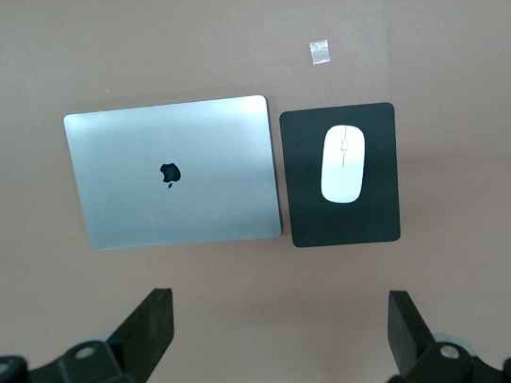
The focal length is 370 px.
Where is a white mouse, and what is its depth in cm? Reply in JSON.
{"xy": [342, 170], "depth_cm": 52.3}
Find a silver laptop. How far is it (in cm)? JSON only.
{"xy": [181, 173], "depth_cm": 54.4}
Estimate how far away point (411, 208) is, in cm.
54.6
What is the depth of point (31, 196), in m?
0.573
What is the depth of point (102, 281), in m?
0.596
